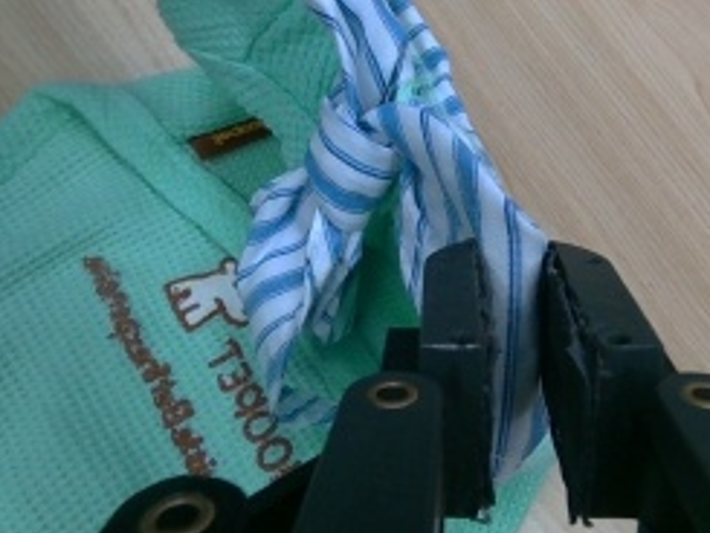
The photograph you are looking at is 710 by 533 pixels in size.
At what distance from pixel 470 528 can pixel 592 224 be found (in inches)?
4.14

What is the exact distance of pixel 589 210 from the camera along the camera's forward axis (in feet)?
0.677

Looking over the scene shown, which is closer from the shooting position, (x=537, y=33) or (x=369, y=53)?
(x=369, y=53)

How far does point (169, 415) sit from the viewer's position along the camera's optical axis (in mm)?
171

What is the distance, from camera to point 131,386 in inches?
6.83

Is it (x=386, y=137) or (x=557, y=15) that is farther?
(x=557, y=15)

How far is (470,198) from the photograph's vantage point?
0.089 metres

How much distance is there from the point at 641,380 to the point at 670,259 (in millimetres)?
154

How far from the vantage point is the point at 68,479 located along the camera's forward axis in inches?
6.50

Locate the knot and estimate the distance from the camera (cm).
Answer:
[372, 126], 9.8 cm

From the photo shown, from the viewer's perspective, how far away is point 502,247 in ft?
0.292

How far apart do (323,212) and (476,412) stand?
4.6cm

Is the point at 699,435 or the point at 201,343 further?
the point at 201,343

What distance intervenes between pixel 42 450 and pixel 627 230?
181mm

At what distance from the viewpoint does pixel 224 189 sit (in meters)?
0.196

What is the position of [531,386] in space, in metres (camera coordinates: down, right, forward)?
(0.018, 0.026, 0.091)

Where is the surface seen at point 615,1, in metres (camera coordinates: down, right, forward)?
(-0.110, 0.107, 0.245)

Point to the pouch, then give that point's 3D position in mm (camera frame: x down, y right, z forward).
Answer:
[15, 343], at (20, -85, 177)

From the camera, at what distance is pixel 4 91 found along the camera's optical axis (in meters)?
0.208
